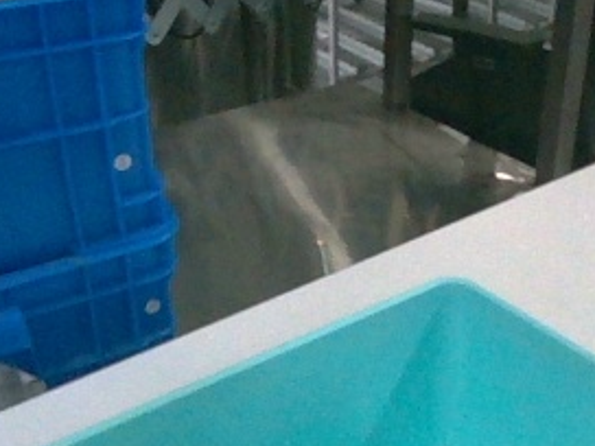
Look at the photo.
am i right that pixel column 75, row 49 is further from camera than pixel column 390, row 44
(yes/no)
No
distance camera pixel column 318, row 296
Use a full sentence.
The distance between the camera and pixel column 318, row 296 comes out to 59.4 centimeters.
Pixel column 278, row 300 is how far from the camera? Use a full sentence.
Along the camera's viewing axis, pixel column 278, row 300 is 59.3 centimeters out.
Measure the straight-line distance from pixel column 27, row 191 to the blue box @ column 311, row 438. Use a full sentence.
The distance from pixel column 27, row 191 to the blue box @ column 311, row 438 is 24.4 centimeters.
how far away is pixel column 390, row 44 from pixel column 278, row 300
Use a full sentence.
Taking depth into account, pixel column 278, row 300 and pixel column 390, row 44 are 100.5 centimeters apart.
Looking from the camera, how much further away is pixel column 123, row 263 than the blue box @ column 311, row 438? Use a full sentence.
In this image, pixel column 123, row 263 is behind the blue box @ column 311, row 438 by roughly 18.5 centimeters.
